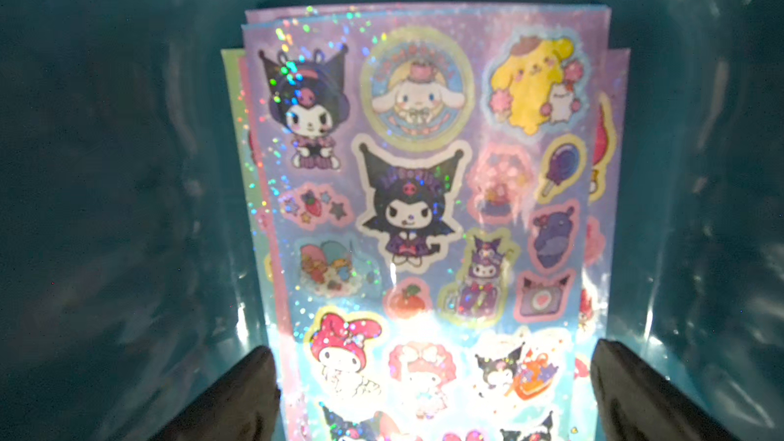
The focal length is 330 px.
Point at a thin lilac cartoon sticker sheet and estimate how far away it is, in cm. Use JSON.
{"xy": [420, 113], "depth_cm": 7.3}
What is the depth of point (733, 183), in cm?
8.0
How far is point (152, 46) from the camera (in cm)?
7.4
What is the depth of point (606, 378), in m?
0.095
